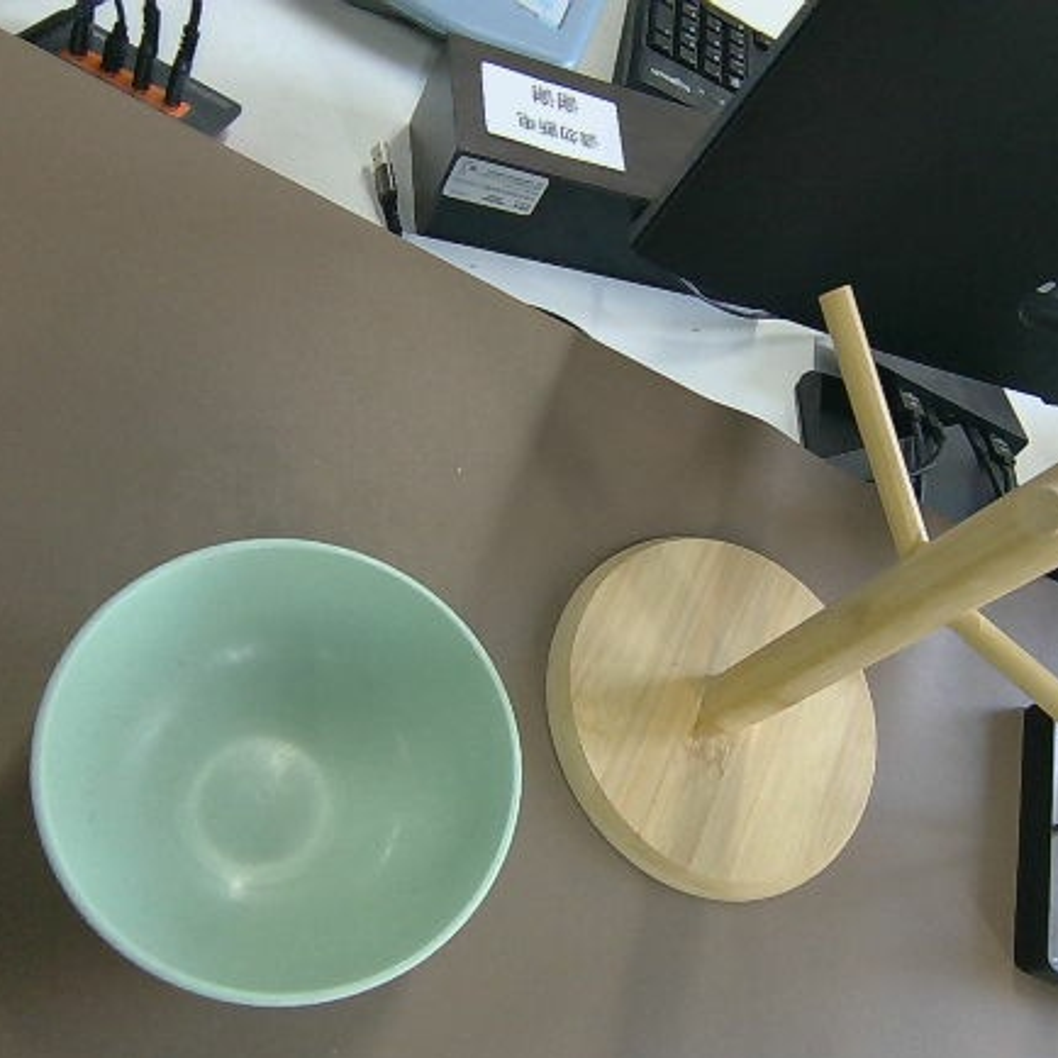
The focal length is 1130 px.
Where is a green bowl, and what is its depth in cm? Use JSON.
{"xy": [274, 773], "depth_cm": 35.8}
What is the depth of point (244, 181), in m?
0.45
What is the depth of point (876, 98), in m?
0.42
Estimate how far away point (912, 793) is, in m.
0.49
